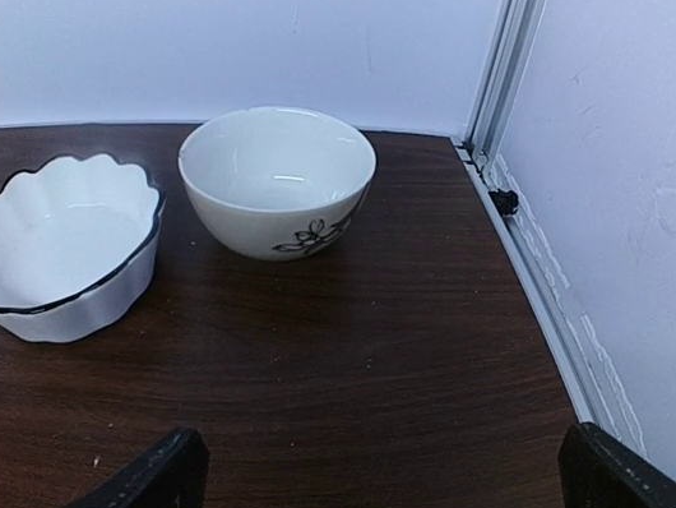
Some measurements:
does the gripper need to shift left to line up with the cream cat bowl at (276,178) yep
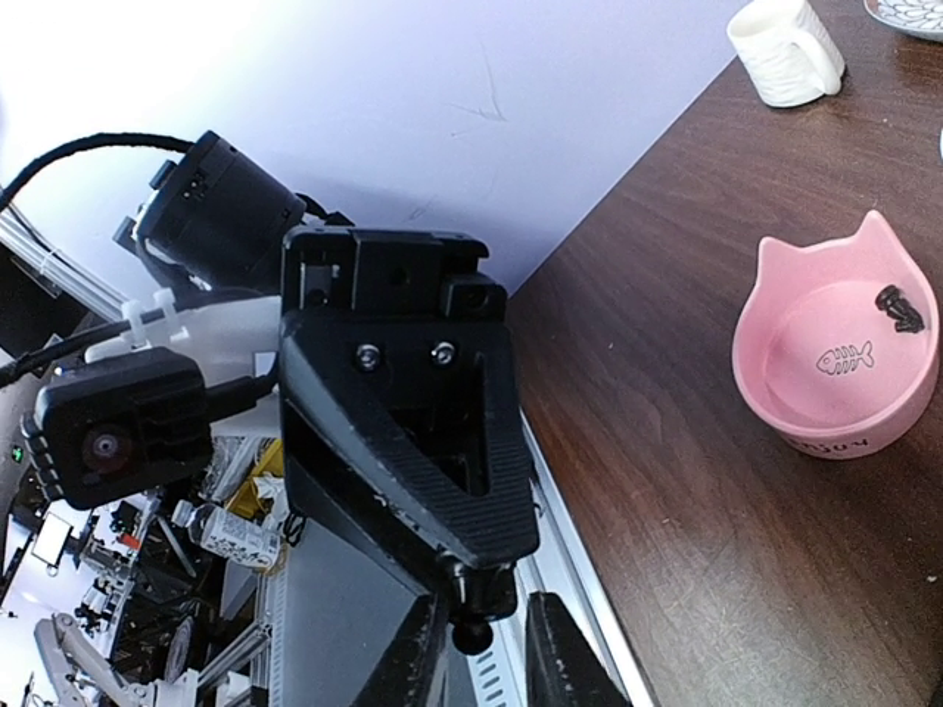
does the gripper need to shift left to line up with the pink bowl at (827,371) nope
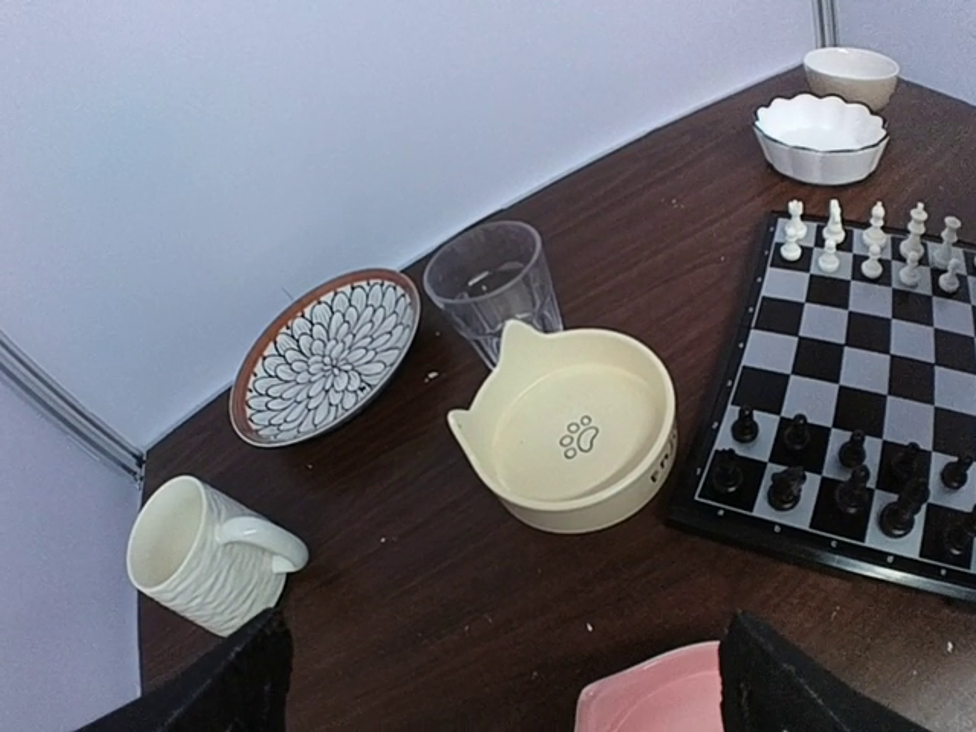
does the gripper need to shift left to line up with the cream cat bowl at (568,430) nope
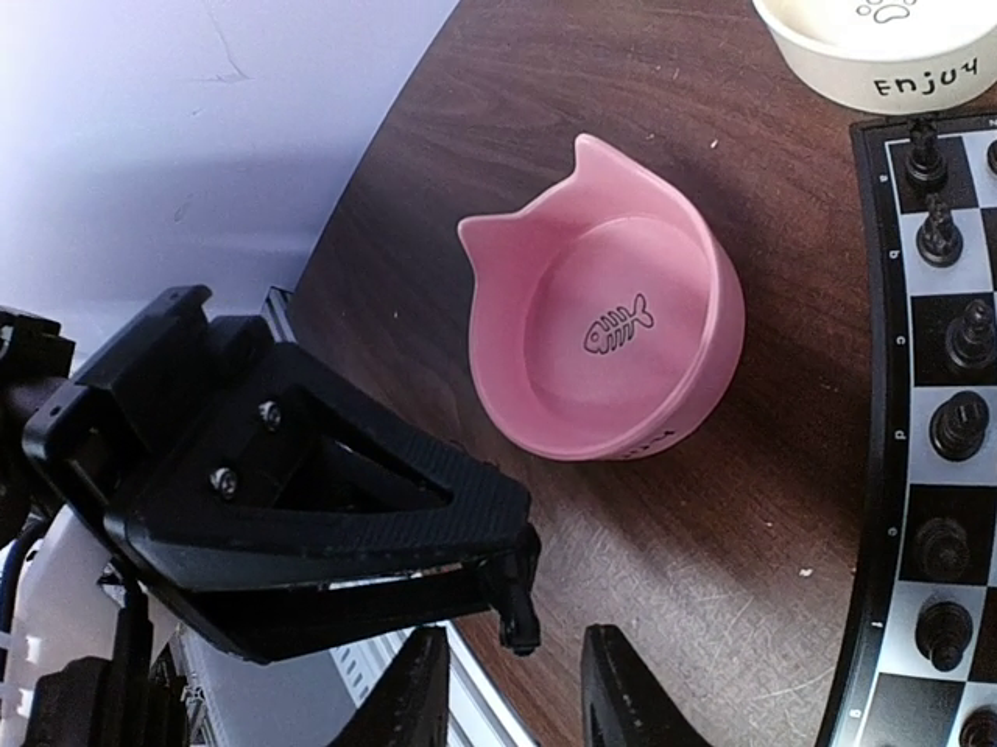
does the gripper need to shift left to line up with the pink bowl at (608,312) nope
